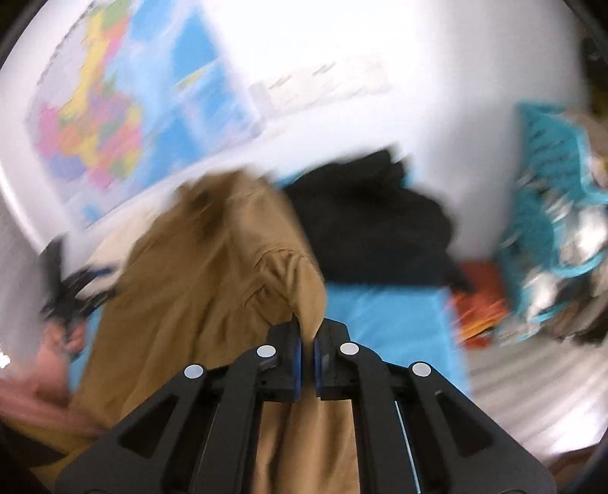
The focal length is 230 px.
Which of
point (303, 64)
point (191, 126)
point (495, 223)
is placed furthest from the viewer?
point (495, 223)

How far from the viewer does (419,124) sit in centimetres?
38.5

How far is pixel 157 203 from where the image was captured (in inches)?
22.49

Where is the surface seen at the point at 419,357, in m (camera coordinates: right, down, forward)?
(0.137, 0.126, 0.230)

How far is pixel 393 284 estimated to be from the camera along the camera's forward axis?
11.90 inches

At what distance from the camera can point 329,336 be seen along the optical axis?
0.090m

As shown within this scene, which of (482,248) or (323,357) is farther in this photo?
(482,248)

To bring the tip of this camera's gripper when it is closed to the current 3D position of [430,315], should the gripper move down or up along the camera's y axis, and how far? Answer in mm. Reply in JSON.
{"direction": "down", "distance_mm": 46}

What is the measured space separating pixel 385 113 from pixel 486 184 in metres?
0.324

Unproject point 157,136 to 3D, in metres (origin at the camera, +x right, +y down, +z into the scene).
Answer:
(-0.343, -0.266, 0.427)

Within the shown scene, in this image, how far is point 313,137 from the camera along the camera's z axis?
44.5 cm

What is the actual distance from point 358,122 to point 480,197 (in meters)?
0.376

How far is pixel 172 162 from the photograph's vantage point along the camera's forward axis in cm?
48.4

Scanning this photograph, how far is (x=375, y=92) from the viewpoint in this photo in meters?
0.357

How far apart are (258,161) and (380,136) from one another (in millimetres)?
271

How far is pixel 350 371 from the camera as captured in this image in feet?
0.234

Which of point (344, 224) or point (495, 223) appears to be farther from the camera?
point (495, 223)

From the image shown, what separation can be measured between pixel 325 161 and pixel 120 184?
58.0 cm

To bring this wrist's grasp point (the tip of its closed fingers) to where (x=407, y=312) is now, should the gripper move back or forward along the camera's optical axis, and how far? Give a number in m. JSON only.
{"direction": "forward", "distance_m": 0.141}

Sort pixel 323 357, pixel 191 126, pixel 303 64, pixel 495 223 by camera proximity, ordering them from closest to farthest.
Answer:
pixel 323 357
pixel 303 64
pixel 191 126
pixel 495 223

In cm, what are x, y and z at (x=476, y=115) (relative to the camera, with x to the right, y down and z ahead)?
(36.7, -28.3, 32.9)

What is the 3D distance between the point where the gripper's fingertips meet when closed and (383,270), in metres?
0.216

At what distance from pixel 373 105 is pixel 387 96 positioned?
35mm

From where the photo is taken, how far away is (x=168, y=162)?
48.4cm

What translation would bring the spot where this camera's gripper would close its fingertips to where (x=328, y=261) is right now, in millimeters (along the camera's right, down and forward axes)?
(37, -20, 212)

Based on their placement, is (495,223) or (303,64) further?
(495,223)

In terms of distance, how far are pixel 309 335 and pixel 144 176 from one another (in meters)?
0.637
